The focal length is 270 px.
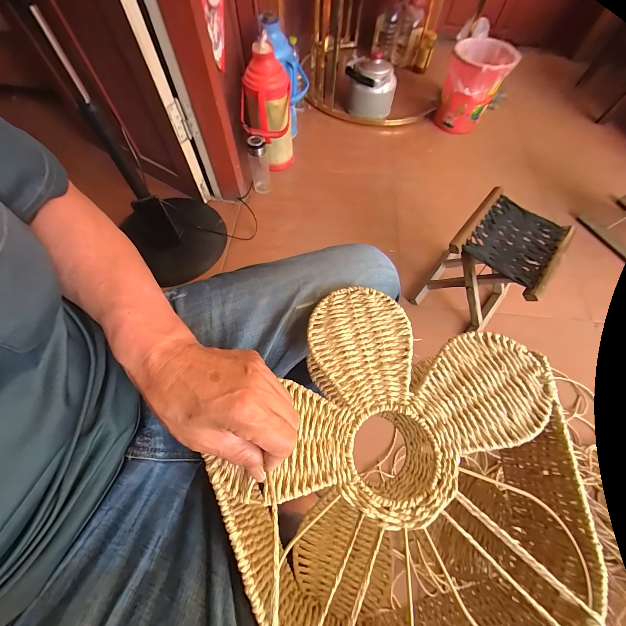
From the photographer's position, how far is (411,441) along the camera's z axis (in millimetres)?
362

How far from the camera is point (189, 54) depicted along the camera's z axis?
65.7 centimetres

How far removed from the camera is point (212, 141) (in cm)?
84.8

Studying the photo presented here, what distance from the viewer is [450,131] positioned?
4.115 feet

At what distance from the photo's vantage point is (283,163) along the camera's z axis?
1.115 meters

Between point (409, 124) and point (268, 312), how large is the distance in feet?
4.457

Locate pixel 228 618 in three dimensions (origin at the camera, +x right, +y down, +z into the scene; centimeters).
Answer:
(-6.9, 25.2, 22.6)

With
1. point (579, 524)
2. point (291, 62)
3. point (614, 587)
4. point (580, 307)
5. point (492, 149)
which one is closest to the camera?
point (579, 524)

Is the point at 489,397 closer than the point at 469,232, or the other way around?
the point at 489,397

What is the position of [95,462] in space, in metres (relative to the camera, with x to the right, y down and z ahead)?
(-0.187, 0.129, 0.236)

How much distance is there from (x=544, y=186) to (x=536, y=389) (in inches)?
58.06

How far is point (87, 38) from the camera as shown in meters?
0.686

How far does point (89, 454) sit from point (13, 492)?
0.168 feet

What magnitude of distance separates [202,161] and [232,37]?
1.676ft

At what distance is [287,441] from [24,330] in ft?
0.683

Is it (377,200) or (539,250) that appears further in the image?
(377,200)

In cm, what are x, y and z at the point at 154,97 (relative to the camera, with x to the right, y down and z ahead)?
(-42.1, -57.2, 72.6)

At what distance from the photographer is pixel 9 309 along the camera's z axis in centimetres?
18.4

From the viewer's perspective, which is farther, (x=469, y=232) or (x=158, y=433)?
(x=469, y=232)

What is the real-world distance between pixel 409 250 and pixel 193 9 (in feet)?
2.808

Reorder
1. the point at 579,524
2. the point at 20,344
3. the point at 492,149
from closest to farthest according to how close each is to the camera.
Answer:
the point at 20,344 < the point at 579,524 < the point at 492,149

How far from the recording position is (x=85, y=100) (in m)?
0.558

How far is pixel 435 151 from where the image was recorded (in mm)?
1206
